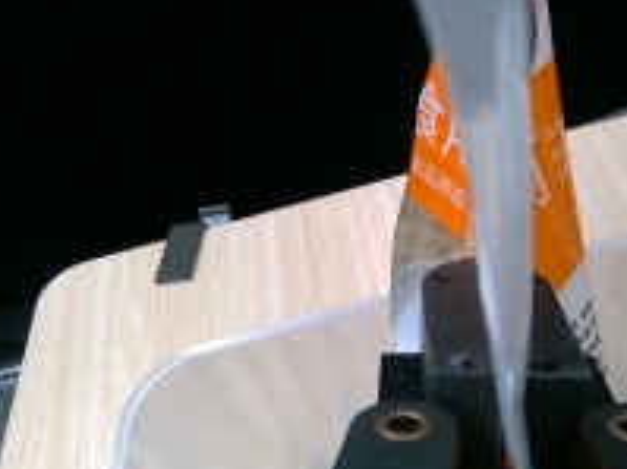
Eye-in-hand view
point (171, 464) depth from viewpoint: 231 millimeters
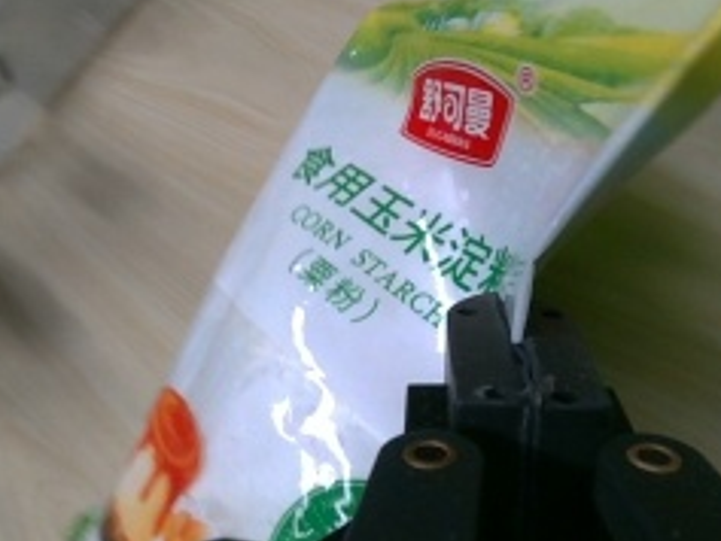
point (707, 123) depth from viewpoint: 174 millimeters
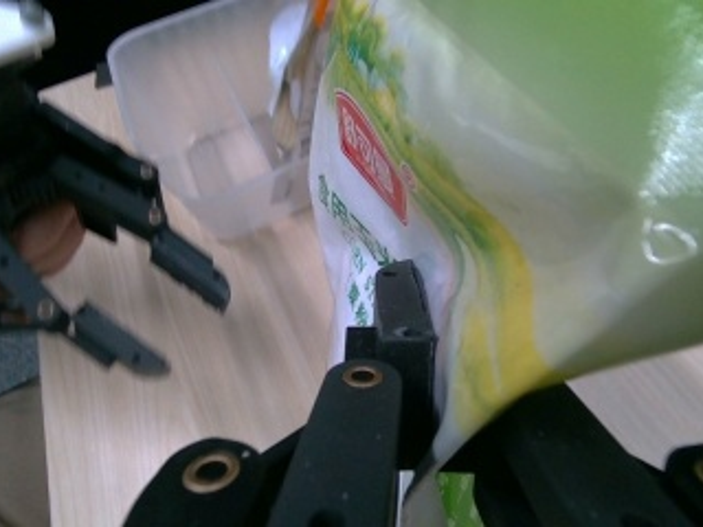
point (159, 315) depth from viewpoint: 307 millimeters
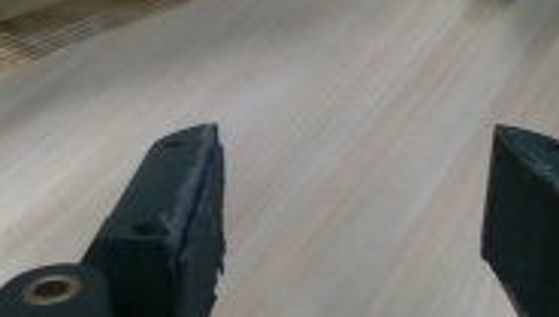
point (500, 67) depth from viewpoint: 237 millimeters
